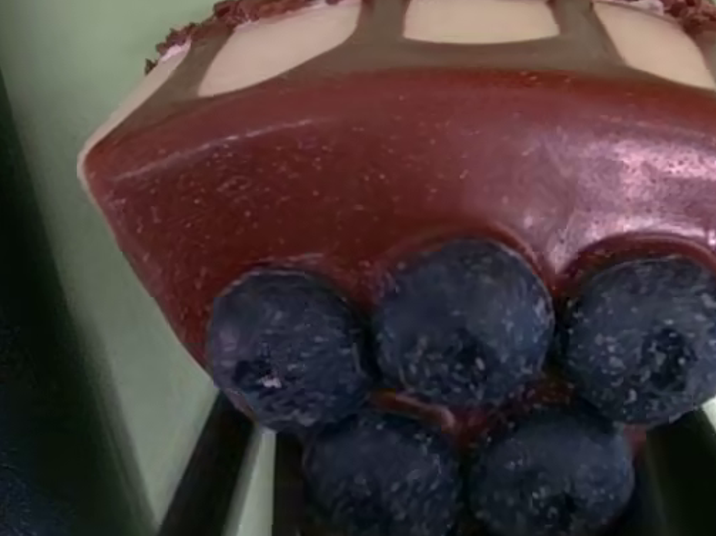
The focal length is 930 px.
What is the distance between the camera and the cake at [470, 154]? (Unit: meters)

about 0.074 m

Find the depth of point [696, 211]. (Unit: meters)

about 0.075 m

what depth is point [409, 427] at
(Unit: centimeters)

about 8.2 cm

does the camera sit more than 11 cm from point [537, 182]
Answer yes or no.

no

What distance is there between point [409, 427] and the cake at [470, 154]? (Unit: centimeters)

about 2.5 cm

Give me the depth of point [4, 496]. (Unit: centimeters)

about 11.9 cm

